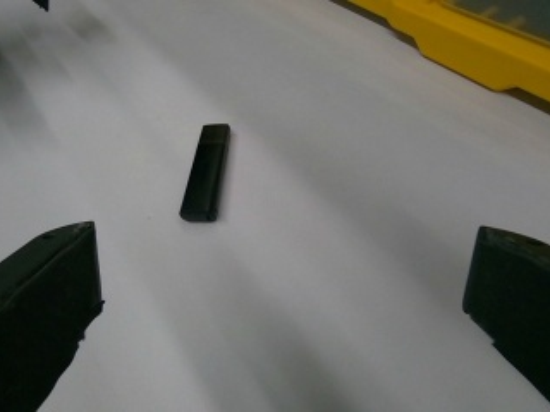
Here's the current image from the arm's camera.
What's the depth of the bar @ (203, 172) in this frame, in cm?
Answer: It's about 19.2 centimeters away.
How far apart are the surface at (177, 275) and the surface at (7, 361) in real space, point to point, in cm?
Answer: 11.7 centimeters or so.
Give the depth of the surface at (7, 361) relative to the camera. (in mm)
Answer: Approximately 54 millimeters.
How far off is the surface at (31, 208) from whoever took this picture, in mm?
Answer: 203 millimeters, roughly.
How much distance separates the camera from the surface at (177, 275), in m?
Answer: It's 0.171 meters away.
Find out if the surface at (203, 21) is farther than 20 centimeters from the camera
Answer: yes
